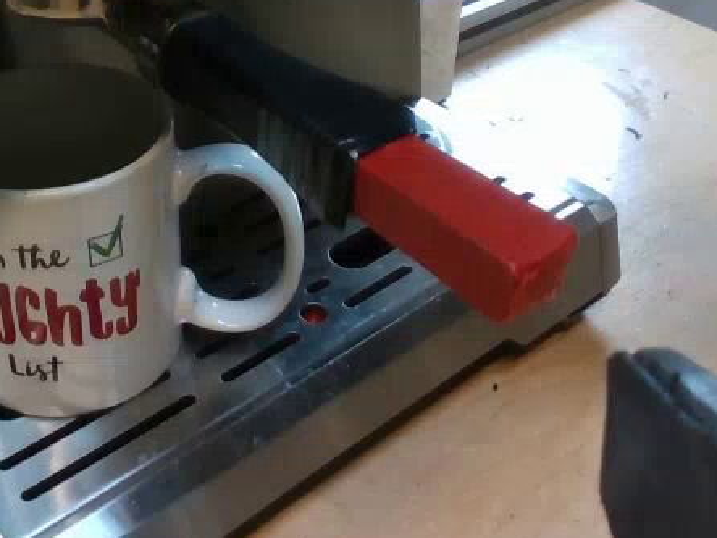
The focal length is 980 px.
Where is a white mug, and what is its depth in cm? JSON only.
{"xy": [97, 302], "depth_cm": 31.1}
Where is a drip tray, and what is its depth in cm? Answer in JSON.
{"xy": [139, 485], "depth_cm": 31.8}
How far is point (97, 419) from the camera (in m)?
0.338
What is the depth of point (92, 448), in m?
0.328
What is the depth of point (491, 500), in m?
0.378
